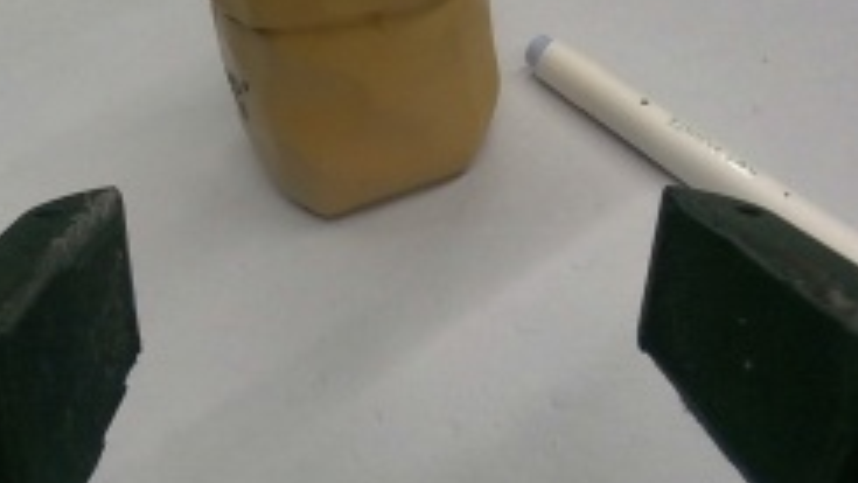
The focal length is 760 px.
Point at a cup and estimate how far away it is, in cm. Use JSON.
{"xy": [355, 33], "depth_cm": 17.0}
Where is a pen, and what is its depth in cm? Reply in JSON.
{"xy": [698, 155], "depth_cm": 19.4}
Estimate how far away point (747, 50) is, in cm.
23.6
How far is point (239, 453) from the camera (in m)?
0.167
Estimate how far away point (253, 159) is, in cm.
23.7
